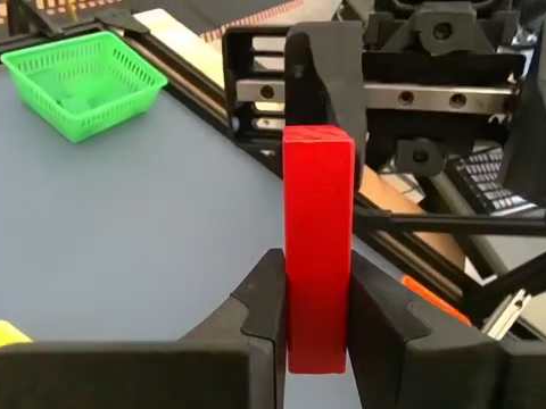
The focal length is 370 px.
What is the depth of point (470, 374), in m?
0.05
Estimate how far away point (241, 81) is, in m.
0.17
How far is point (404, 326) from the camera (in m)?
0.07
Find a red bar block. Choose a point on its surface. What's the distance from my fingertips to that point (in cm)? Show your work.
Where the fingertips would meet: pixel (313, 272), depth ≈ 11.0 cm
Red bar block: pixel (317, 145), depth ≈ 8.0 cm
Ahead = object depth - fingertip depth = 8.0 - 11.0 = -3.0 cm
Right of the fingertips ≈ -0.2 cm
Down from the fingertips ≈ -3.2 cm
Total distance = sqrt(ahead^2 + right^2 + down^2) = sqrt((-3.0)^2 + (-0.2)^2 + (-3.2)^2) = 4.4 cm
